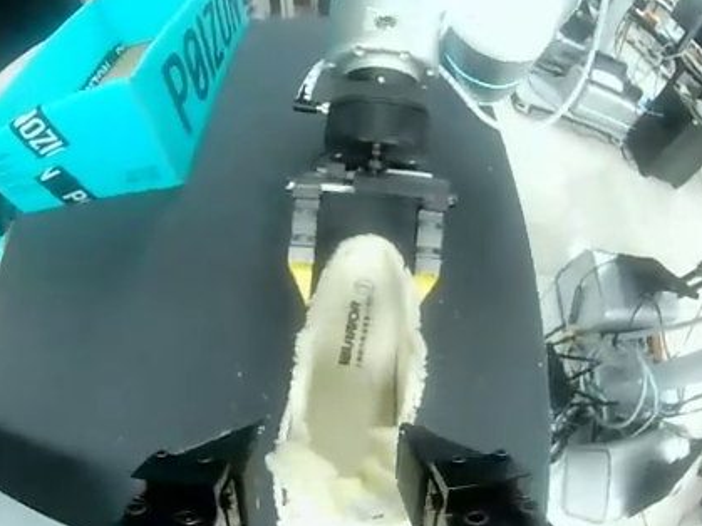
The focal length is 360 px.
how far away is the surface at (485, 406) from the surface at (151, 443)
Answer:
31.8cm
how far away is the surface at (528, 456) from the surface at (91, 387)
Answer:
44.6cm
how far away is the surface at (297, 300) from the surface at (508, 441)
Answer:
25.1cm
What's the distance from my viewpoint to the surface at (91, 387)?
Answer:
27.6cm
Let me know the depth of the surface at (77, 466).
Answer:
22.6cm
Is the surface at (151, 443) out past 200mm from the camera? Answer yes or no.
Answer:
Yes
